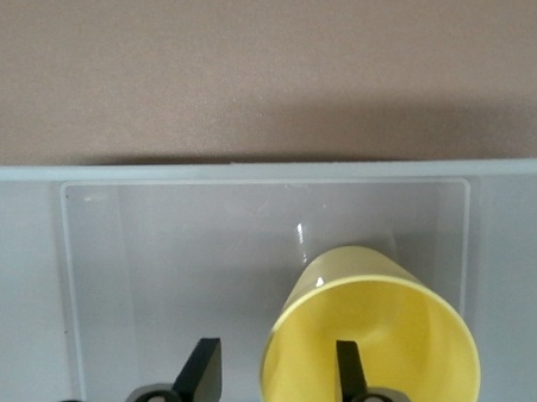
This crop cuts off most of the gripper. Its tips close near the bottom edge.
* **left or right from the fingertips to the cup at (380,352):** right
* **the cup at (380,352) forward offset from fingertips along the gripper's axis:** 6.6 cm
